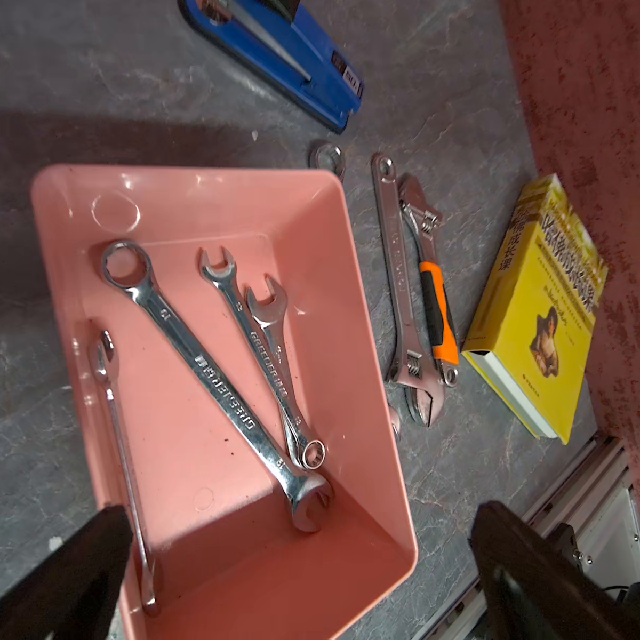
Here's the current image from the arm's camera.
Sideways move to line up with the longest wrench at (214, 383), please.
left 5.8 cm
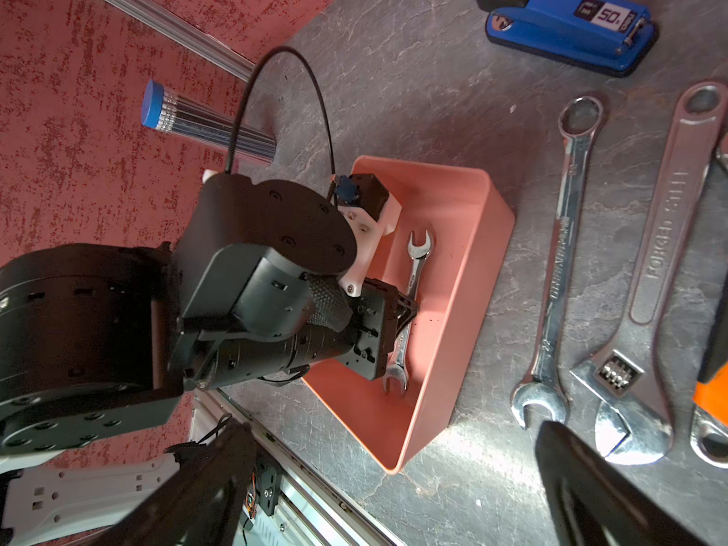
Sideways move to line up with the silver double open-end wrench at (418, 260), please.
right 3.0 cm
